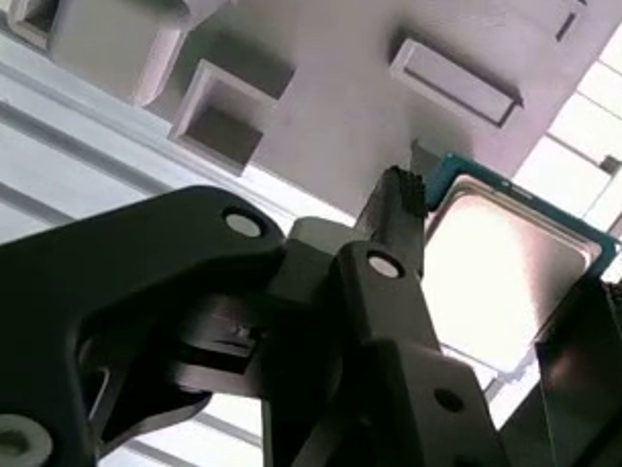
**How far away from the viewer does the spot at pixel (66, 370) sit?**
0.077 meters.

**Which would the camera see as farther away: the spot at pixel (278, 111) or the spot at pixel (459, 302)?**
The spot at pixel (278, 111).

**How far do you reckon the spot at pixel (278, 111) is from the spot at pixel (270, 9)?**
0.043 meters.

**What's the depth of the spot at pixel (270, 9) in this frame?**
0.352 meters.

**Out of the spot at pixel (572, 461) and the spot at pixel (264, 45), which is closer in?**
The spot at pixel (572, 461).

